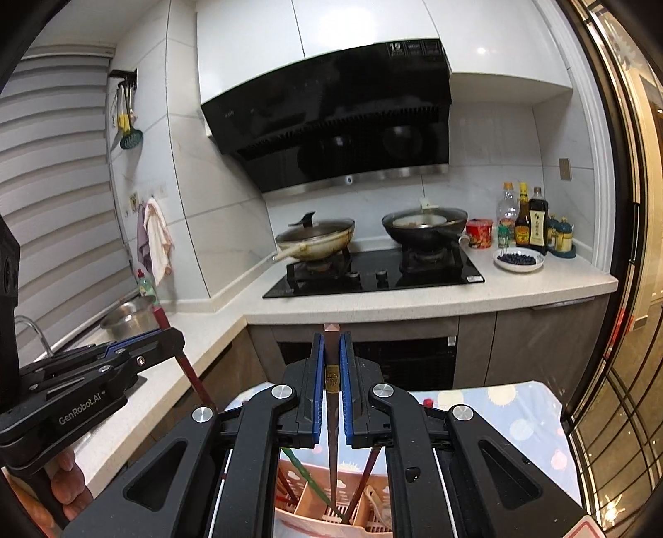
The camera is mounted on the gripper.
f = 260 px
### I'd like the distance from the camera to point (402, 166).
98.9 cm

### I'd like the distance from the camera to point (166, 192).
72.7 cm

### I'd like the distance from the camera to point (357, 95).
68.1 cm

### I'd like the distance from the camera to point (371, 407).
7.5 cm

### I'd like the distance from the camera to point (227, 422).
6.9 cm

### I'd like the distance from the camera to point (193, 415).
6.3 cm

